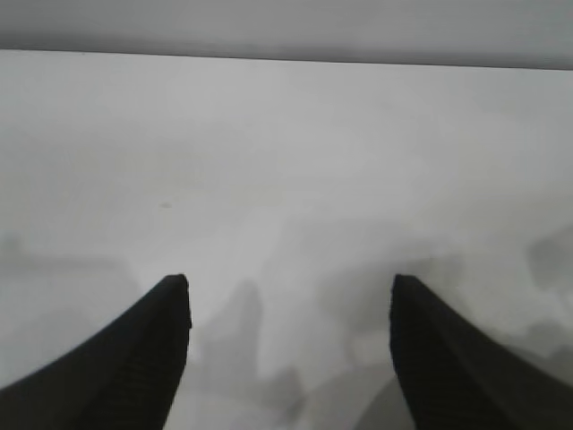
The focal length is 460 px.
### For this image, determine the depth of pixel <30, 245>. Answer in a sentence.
It's roughly 225 mm from the lens.

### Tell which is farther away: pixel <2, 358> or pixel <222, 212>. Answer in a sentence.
I'd go with pixel <222, 212>.

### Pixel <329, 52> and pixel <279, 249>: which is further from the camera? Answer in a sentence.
It would be pixel <329, 52>.

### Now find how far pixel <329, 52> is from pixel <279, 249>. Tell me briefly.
Roughly 159 mm in a straight line.

